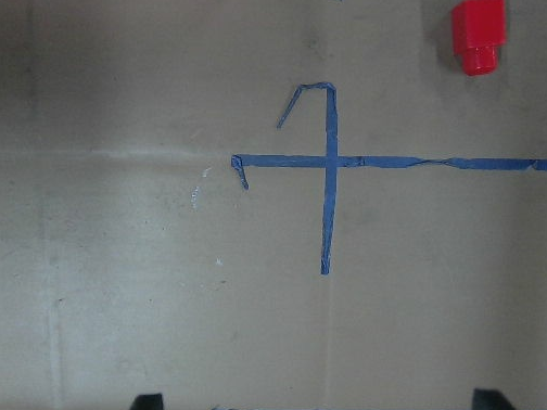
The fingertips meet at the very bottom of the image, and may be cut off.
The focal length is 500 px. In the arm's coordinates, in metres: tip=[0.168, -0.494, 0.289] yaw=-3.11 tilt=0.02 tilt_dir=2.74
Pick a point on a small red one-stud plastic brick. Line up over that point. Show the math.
Small red one-stud plastic brick: pixel (479, 34)
Spot straight below the gripper: (287, 253)
Gap right in the picture ≈ 0.153 m
Gap up in the picture ≈ 0.180 m
Picture right, in the arm's axes = (cos(yaw), sin(yaw)) = (cos(-3.11), sin(-3.11)) = (-1.000, -0.032)
Picture up, in the arm's axes = (-sin(yaw), cos(yaw)) = (0.032, -1.000)
Move = gap right × picture right + gap up × picture up = 0.153 × (-1.000, -0.032) + 0.180 × (0.032, -1.000) = (-0.147, -0.185) m
Goal = tip + move = (0.168, -0.494) + (-0.147, -0.185) = (0.021, -0.679) m
Distance to move = √((-0.147)² + (-0.185)²) = 0.236 m
Lined up before the move (within 0.02 m)? 0.236 ≥ 0.02, so no
